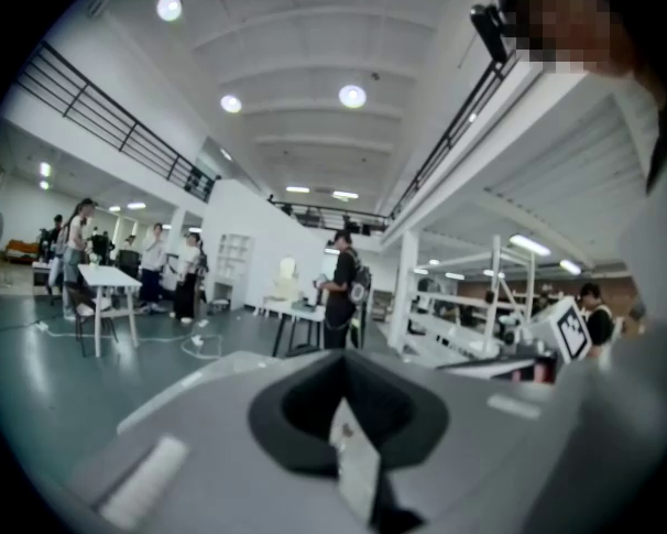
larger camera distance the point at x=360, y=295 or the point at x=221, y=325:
The point at x=221, y=325.
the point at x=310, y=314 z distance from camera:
1.72 m.
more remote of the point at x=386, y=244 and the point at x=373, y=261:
The point at x=373, y=261.
